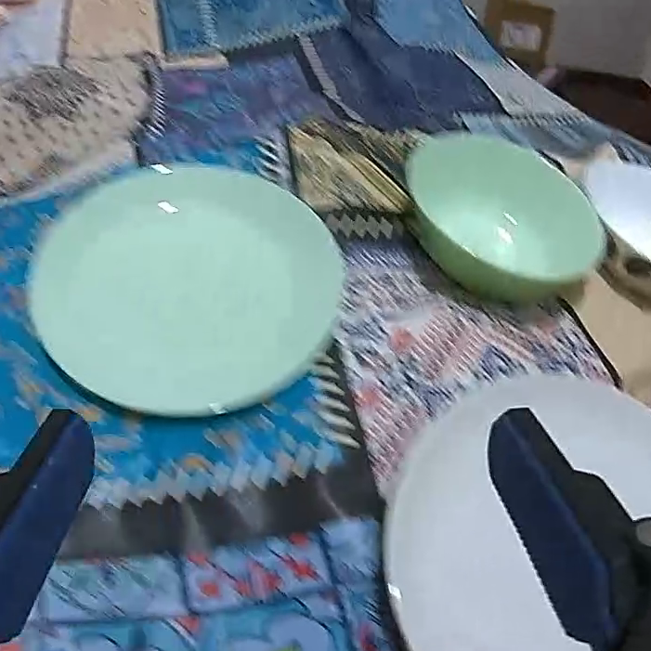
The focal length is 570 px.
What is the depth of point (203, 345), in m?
0.309
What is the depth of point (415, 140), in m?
0.541
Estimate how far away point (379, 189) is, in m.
0.406
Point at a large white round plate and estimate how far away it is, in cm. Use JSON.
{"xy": [468, 555], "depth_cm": 22.4}
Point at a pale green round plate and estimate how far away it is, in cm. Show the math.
Pixel: (186, 287)
Endpoints: (26, 291), (343, 291)
Span in pixels = 343 - 26 = 317 px
Physical span ≈ 18.6 cm
Depth = focal length * physical span / span in pixels = 570 * 18.6 / 317 = 33.4 cm
